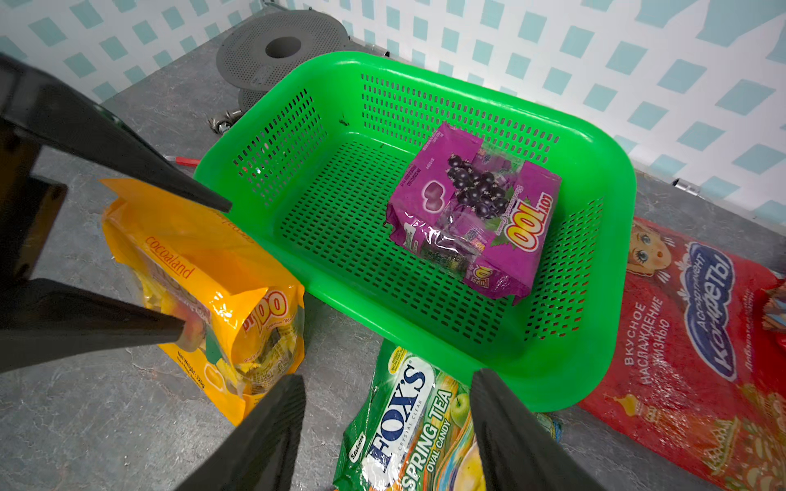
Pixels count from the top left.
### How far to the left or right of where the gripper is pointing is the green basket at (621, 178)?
Something like 8 in to the right.

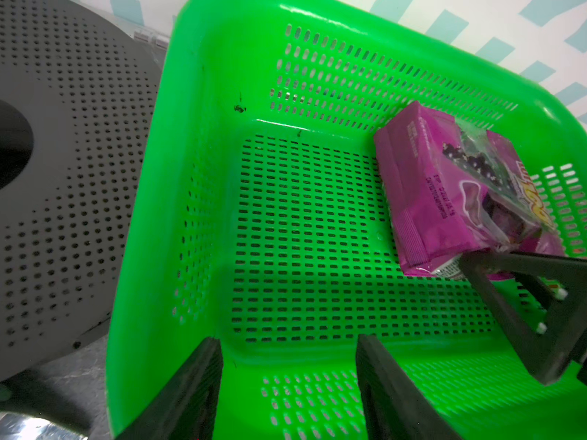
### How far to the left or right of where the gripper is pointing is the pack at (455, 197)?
Something like 5 in to the right.

